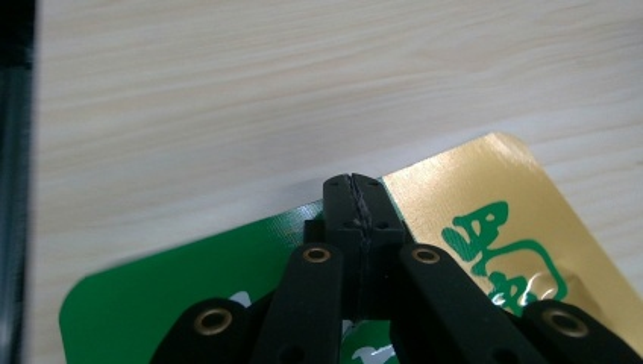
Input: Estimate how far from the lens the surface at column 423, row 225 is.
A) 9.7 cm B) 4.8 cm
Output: A
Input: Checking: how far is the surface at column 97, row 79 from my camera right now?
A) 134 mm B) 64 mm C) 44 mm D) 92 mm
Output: A
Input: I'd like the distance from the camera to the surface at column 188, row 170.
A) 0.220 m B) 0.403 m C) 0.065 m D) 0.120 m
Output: D
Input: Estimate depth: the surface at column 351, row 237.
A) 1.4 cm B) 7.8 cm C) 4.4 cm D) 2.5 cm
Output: B
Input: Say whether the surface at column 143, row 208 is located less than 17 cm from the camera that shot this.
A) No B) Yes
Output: B
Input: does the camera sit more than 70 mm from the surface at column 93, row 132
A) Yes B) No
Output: A
